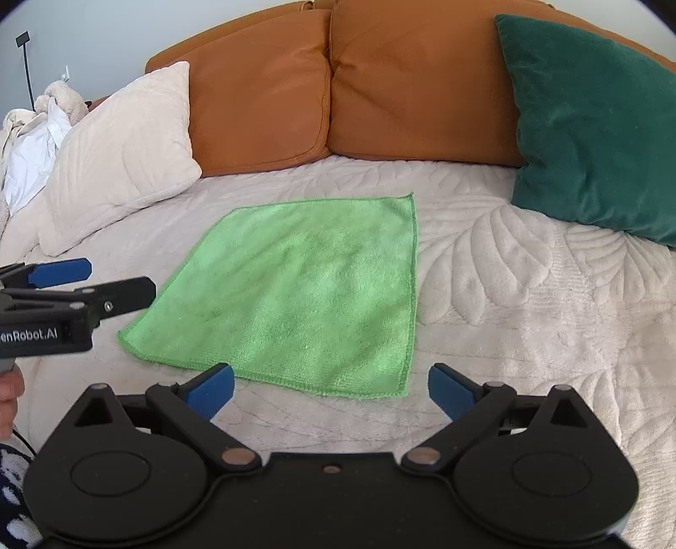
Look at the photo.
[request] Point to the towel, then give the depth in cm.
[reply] column 304, row 296, 25.5cm
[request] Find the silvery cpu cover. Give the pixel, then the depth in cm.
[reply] I can't spot any silvery cpu cover.
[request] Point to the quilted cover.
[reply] column 528, row 304
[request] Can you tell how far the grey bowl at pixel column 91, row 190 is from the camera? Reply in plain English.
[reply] I can't answer that: there isn't a grey bowl in the photo.
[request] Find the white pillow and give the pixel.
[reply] column 123, row 148
